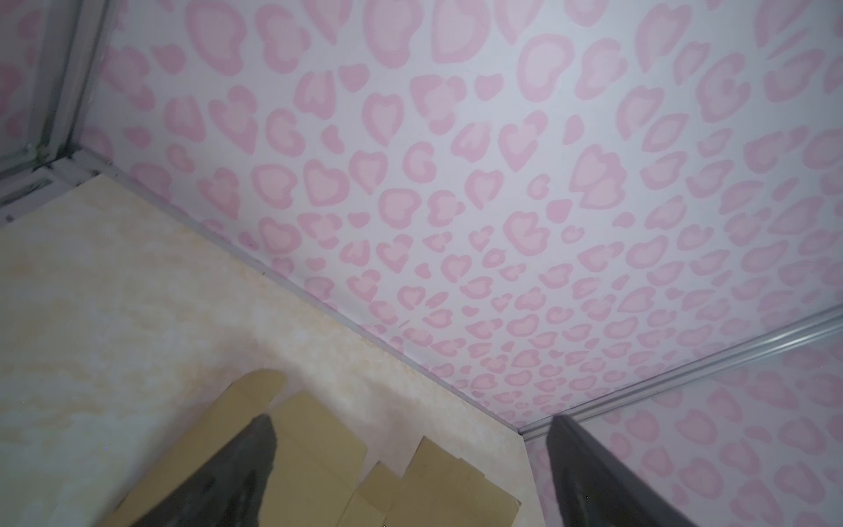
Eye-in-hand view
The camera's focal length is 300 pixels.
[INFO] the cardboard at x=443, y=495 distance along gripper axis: 156 mm
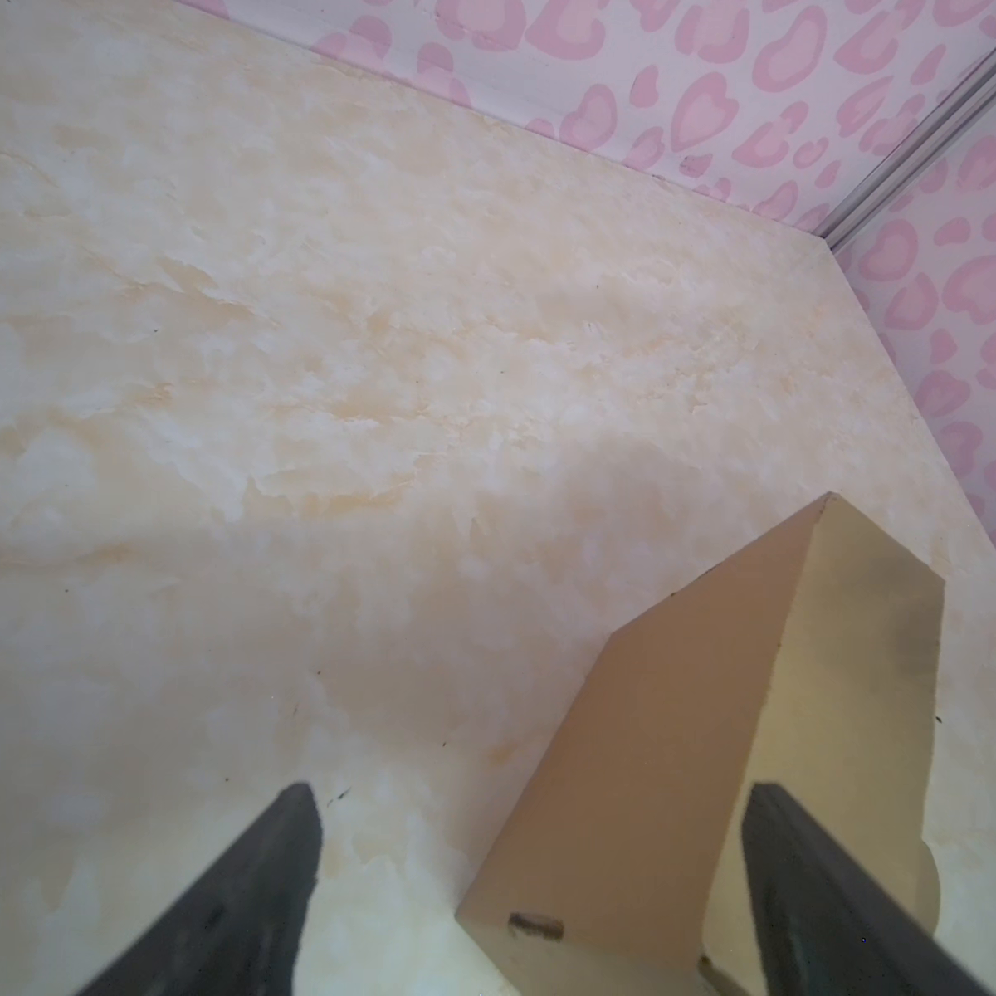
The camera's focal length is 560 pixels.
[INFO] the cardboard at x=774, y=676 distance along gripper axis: 52 mm
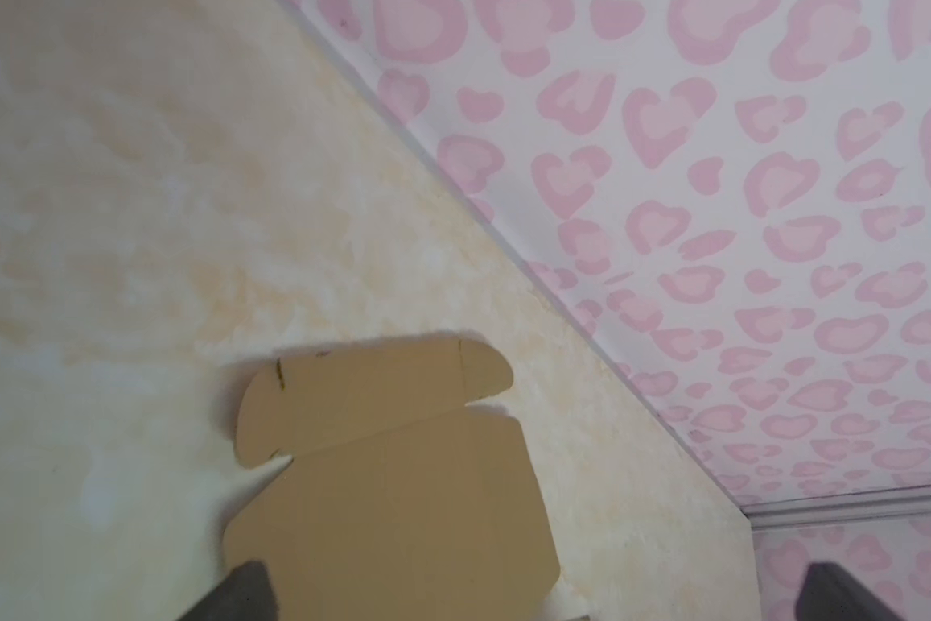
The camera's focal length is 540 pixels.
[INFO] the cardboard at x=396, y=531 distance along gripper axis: 168 mm
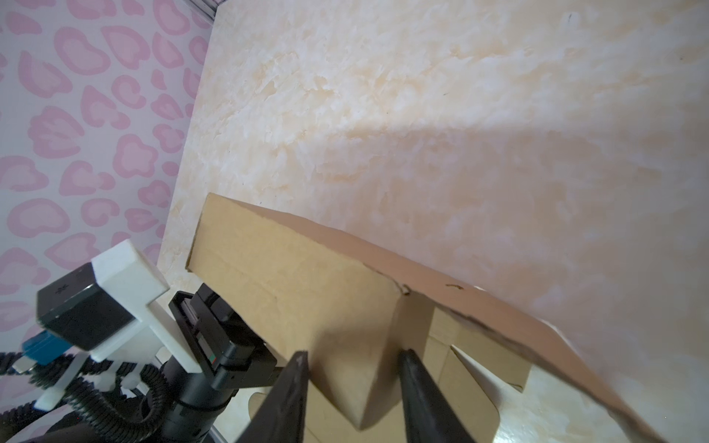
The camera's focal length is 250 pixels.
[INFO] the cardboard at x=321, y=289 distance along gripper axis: 16 mm
